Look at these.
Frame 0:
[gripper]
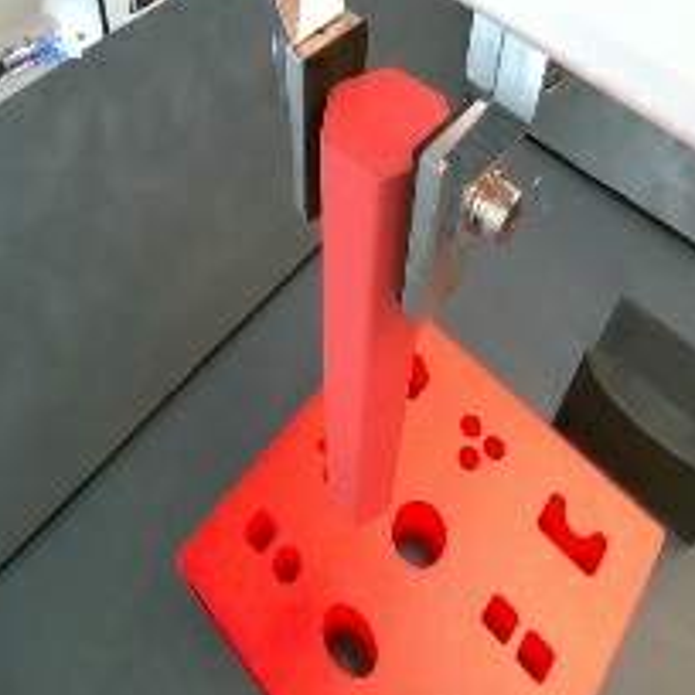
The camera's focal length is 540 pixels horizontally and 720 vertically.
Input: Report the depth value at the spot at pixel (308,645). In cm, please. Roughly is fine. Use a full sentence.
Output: The depth of the spot at pixel (308,645) is 32 cm.
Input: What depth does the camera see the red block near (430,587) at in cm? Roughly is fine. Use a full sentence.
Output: The red block near (430,587) is at a depth of 33 cm.
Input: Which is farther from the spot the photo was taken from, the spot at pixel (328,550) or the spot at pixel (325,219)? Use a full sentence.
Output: From the camera's viewpoint, the farther of the spot at pixel (328,550) and the spot at pixel (325,219) is the spot at pixel (328,550).
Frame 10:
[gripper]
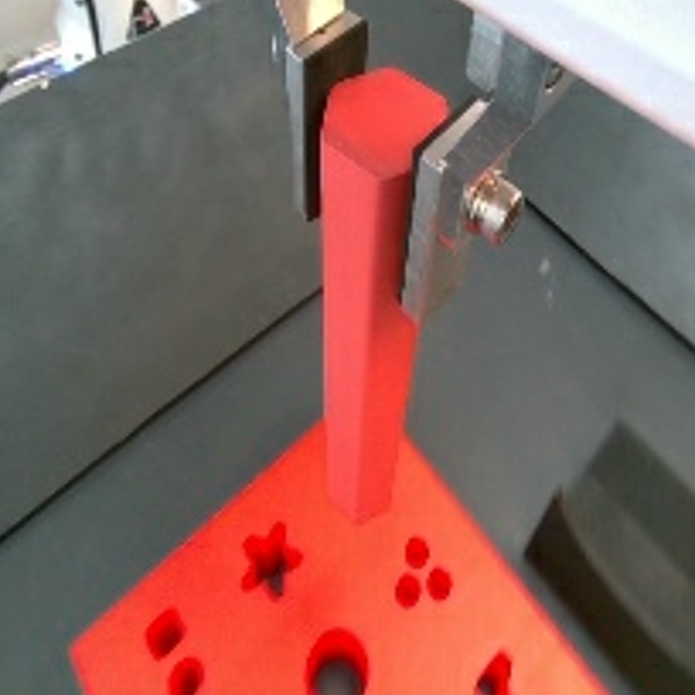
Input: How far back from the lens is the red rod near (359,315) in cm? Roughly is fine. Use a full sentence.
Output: Along the camera's viewing axis, the red rod near (359,315) is 16 cm out.
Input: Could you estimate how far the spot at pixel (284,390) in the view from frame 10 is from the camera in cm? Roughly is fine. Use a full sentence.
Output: From where the picture was taken, the spot at pixel (284,390) in the view from frame 10 is about 46 cm away.
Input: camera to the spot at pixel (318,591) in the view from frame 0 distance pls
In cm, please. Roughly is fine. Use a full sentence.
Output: The spot at pixel (318,591) in the view from frame 0 has a depth from the camera of 33 cm.
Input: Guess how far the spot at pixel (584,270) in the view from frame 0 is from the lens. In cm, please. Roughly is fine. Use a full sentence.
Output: The distance from the camera to the spot at pixel (584,270) in the view from frame 0 is 52 cm.
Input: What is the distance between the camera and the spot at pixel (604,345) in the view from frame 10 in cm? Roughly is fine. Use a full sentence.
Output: The spot at pixel (604,345) in the view from frame 10 sits 48 cm from the camera.
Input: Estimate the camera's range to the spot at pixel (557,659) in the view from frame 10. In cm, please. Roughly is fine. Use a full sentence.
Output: The estimated depth of the spot at pixel (557,659) in the view from frame 10 from the camera is 31 cm.
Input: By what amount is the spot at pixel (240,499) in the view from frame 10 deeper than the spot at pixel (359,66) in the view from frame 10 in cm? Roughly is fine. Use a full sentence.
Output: Relative to the spot at pixel (359,66) in the view from frame 10, the spot at pixel (240,499) in the view from frame 10 is further back by 21 cm.
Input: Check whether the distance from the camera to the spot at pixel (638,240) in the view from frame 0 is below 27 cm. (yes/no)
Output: no
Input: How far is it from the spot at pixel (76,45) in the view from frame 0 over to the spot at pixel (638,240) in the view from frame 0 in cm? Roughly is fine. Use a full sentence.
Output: Between the spot at pixel (76,45) in the view from frame 0 and the spot at pixel (638,240) in the view from frame 0, the distance is 60 cm.
